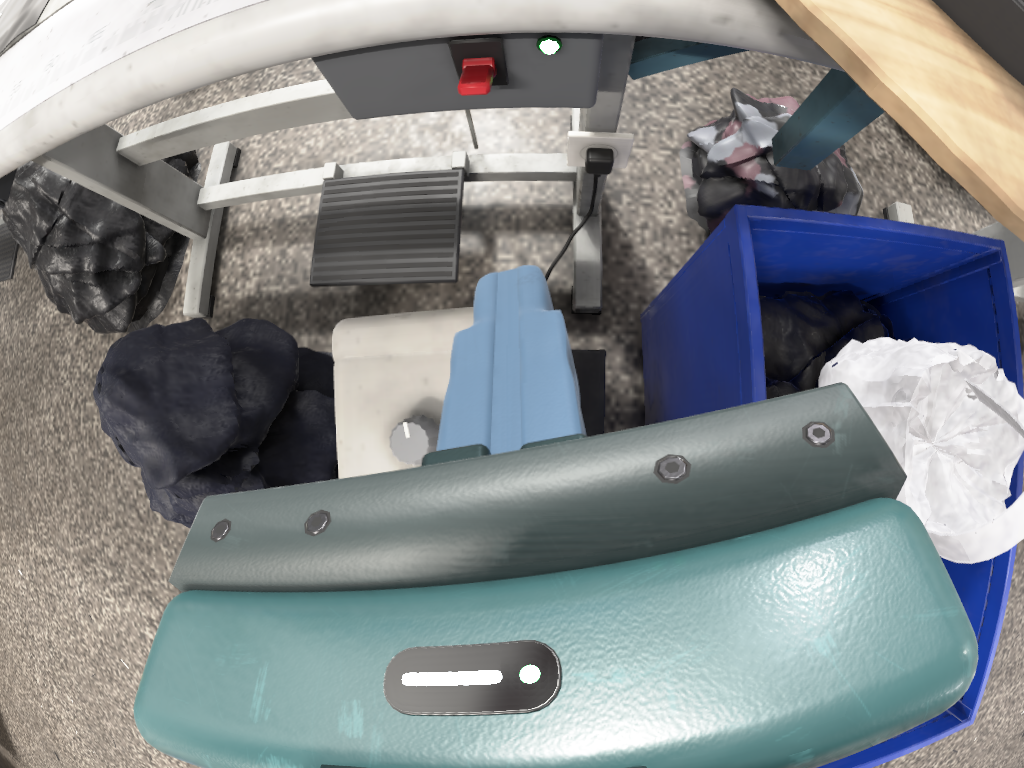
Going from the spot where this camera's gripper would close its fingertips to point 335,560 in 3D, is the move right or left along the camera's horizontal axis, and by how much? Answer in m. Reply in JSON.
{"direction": "left", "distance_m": 0.025}

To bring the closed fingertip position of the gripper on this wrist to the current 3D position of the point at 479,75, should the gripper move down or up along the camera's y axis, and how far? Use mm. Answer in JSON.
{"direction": "up", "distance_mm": 139}

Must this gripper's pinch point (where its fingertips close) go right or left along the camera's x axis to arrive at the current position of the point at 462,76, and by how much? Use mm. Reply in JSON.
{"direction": "left", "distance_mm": 28}

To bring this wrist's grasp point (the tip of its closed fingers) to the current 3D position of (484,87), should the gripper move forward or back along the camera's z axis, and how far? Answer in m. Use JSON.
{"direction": "forward", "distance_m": 0.075}

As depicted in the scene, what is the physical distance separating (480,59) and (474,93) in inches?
1.15

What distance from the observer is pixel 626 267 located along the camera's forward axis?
883 mm

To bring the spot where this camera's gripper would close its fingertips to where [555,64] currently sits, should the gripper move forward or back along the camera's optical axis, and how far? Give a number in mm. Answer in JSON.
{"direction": "forward", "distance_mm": 92}

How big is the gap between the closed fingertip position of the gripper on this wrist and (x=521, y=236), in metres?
0.793

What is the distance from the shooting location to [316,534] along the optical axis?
0.065 m

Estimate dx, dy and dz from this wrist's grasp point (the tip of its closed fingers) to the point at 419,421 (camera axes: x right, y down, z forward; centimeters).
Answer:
(-5.3, 4.8, 12.1)

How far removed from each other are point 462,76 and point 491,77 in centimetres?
1.6

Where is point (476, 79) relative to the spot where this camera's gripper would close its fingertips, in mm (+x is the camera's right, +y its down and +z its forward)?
(-20, -134, 76)

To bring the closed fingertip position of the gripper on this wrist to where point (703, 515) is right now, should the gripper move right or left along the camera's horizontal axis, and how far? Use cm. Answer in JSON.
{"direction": "right", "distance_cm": 2.1}

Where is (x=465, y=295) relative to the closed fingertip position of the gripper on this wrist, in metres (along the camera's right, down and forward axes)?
(-0.088, -0.138, 0.754)

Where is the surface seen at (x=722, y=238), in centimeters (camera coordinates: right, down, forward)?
(19.8, -13.7, 42.0)

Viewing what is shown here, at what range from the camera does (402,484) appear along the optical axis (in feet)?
0.226

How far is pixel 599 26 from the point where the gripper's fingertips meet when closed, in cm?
11.7

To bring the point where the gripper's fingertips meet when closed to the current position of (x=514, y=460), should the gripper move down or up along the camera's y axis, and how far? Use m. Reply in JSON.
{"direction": "down", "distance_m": 0.037}

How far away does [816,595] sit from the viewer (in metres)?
0.040

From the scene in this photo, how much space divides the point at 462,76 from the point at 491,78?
0.016 meters
